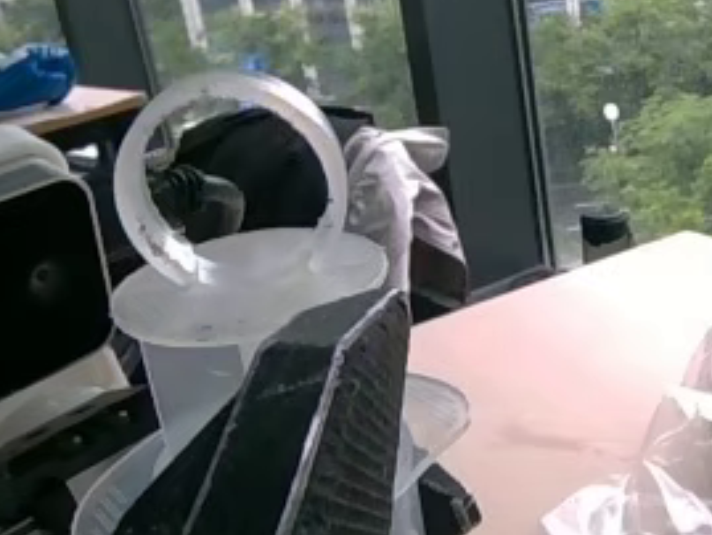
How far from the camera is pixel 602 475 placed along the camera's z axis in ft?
1.760

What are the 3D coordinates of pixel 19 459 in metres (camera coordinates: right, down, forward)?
(-0.066, 0.038, 0.222)

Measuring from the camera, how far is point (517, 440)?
587mm

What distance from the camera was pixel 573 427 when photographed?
0.584 m

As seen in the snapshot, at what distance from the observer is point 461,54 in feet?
3.575

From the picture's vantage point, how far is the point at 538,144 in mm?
1130

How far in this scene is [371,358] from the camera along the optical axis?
0.294 ft

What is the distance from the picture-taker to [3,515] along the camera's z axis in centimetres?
21.7

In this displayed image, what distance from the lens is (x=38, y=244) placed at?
216 mm

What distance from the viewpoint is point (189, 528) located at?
2.63 inches

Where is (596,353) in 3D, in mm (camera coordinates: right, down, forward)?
(155, 56, 665)

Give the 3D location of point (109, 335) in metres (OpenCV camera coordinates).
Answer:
(-0.051, 0.015, 0.233)
